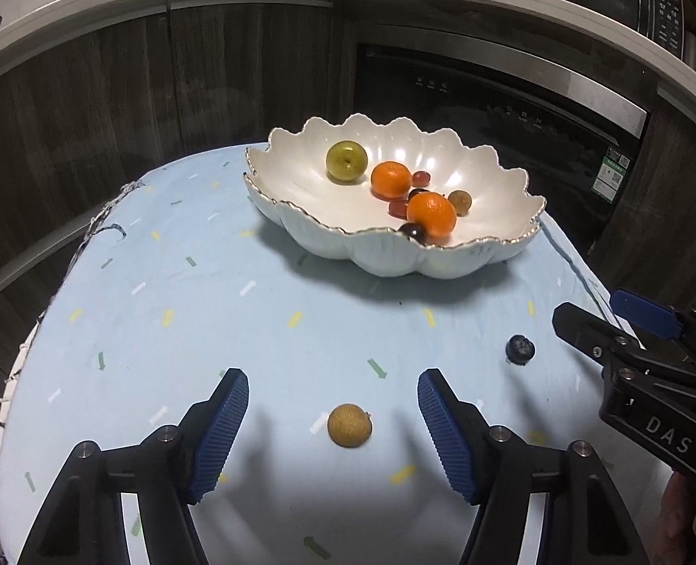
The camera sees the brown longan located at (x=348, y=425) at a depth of 14.1cm.
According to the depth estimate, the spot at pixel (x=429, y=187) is 35.7cm from the camera.
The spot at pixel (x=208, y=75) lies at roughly 41.3cm from the camera.
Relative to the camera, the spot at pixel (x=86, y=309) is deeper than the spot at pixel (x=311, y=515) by 6.9cm.
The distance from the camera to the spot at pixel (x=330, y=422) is 14.6cm.
